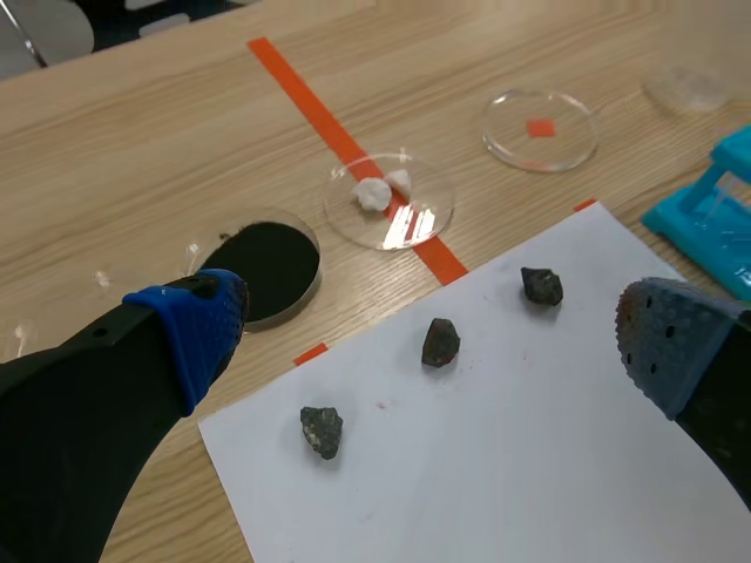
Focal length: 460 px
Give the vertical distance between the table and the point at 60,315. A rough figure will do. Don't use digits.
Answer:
Zero centimetres.
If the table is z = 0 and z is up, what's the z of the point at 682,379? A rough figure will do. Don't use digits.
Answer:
Sixteen centimetres.
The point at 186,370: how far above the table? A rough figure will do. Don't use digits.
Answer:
Sixteen centimetres.
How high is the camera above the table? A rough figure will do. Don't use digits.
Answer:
Twenty-five centimetres.
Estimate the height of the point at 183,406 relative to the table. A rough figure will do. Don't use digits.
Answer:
Fifteen centimetres.
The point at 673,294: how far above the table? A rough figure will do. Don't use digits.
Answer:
Seventeen centimetres.
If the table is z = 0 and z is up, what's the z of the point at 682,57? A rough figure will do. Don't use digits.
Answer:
Four centimetres.
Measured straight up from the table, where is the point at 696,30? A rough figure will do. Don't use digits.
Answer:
Five centimetres.
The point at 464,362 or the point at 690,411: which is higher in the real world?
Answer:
The point at 690,411.
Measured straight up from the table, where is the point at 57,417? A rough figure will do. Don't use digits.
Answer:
Eighteen centimetres.
